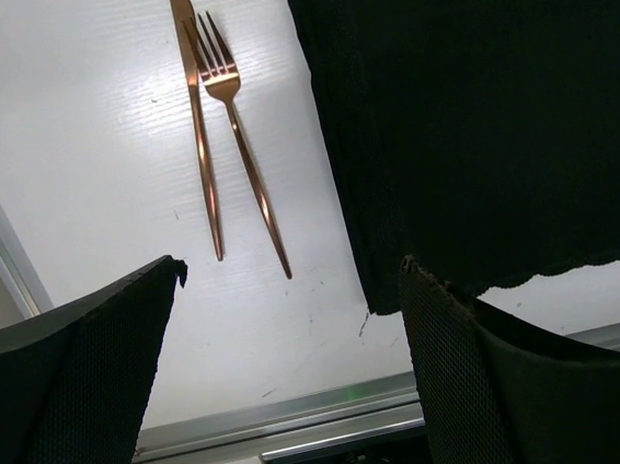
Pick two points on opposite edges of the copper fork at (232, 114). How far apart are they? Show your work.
Physical size ≈ 21.2 cm
Endpoints: (200, 15), (287, 277)
Size in pixels = √((287 - 200)² + (277 - 15)²) = 276 px
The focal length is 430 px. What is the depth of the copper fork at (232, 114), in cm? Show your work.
Depth = focal length × physical size / size in pixels = 430 × 21.2 / 276 = 33.0 cm
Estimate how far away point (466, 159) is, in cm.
33.5
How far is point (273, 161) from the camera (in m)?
0.34
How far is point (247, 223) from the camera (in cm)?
35.5
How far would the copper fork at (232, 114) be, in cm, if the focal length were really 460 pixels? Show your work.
Depth = focal length × physical size / size in pixels = 460 × 21.2 / 276 = 35.3 cm
